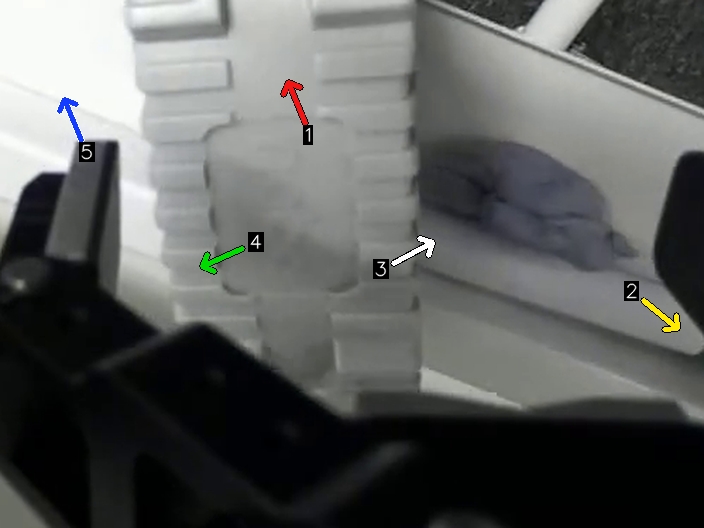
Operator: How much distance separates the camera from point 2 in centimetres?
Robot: About 28.7 cm.
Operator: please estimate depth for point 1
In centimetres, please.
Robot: About 18.2 cm.
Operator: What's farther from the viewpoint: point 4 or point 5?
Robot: Point 5.
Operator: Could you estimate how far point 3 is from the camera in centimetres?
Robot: About 27.0 cm.
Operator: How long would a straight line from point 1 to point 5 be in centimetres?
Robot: About 10.0 cm.
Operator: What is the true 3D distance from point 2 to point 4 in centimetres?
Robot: About 14.5 cm.
